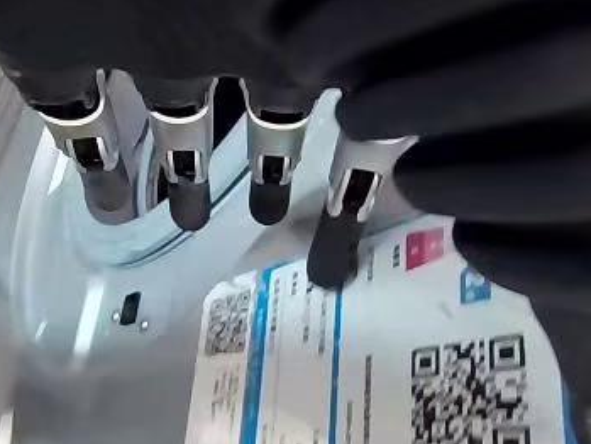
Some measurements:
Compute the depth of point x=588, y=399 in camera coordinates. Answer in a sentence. Point x=588, y=399 appears at a camera distance of 75 mm.
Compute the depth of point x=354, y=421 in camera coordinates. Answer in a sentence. Point x=354, y=421 appears at a camera distance of 127 mm.
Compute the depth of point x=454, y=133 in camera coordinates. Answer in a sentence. Point x=454, y=133 appears at a camera distance of 65 mm.
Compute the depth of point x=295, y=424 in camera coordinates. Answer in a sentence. Point x=295, y=424 appears at a camera distance of 144 mm.
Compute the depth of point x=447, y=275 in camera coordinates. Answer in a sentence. Point x=447, y=275 appears at a camera distance of 123 mm.
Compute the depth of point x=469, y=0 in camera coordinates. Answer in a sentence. Point x=469, y=0 appears at a camera distance of 56 mm.
